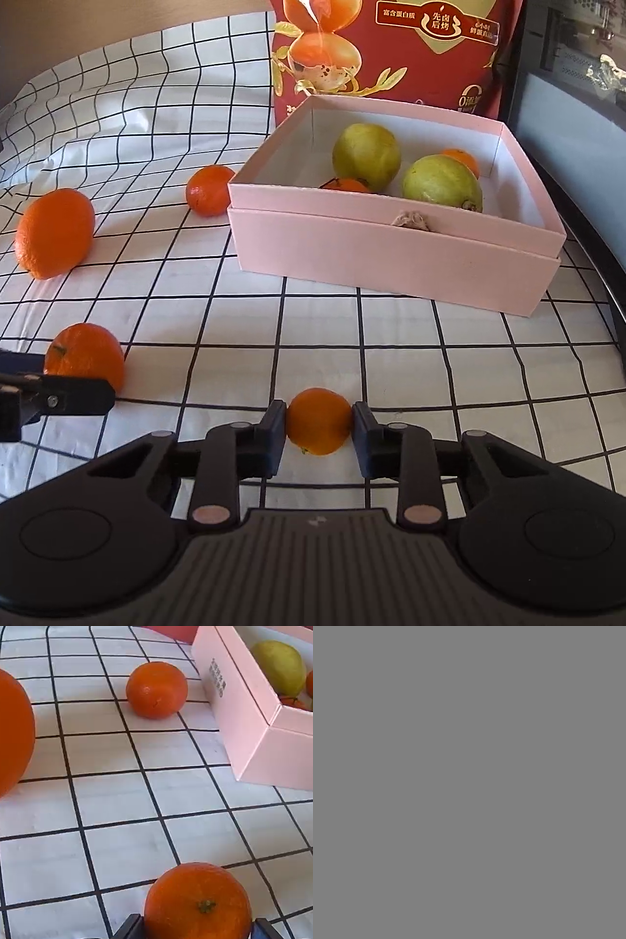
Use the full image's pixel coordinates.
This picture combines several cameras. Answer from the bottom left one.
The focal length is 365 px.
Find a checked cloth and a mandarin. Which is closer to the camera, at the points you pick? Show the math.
Checked cloth: at (99, 809), depth ≈ 20.3 cm
Mandarin: at (198, 916), depth ≈ 12.9 cm
Comparison: 12.9 < 20.3
Closer to the camera: mandarin
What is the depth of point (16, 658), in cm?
26.6
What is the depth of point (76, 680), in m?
0.270
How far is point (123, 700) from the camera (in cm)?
27.1
